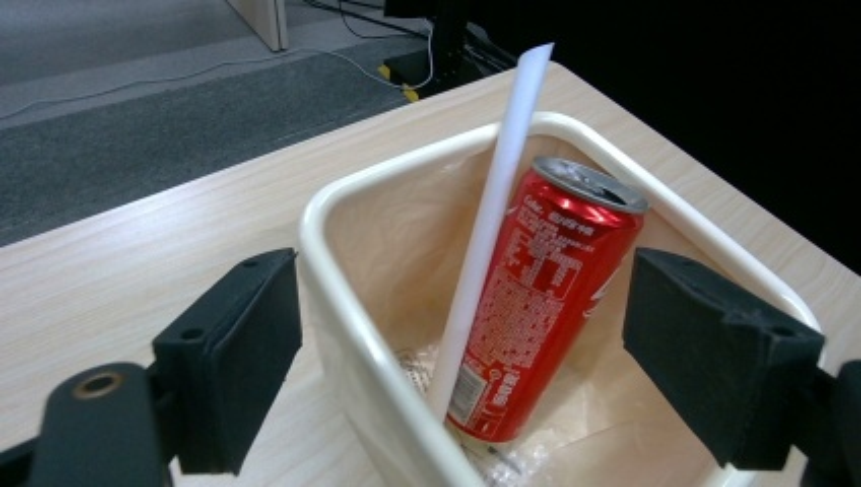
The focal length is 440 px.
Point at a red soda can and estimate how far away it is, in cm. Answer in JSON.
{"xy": [571, 224], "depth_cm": 17.8}
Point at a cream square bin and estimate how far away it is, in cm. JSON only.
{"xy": [386, 220], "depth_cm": 20.1}
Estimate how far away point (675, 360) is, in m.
0.08
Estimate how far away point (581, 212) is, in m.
0.18
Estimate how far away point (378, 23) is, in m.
1.82
